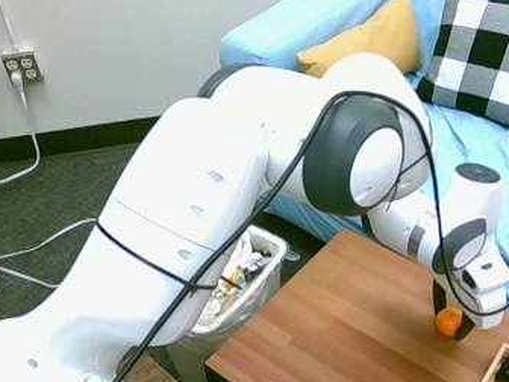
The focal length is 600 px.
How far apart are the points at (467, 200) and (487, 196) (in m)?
0.033
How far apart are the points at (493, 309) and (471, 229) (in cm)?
17.1
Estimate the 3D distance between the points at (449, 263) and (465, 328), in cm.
23.8
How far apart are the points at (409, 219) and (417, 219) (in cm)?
1.1
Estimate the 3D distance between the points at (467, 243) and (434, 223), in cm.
5.4
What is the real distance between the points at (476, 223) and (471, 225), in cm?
1.0
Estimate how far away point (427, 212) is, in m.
0.864
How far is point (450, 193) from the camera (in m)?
0.870
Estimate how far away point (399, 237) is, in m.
0.883
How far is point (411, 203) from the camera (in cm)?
88.4
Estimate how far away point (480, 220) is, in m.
0.864
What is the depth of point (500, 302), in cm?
94.9
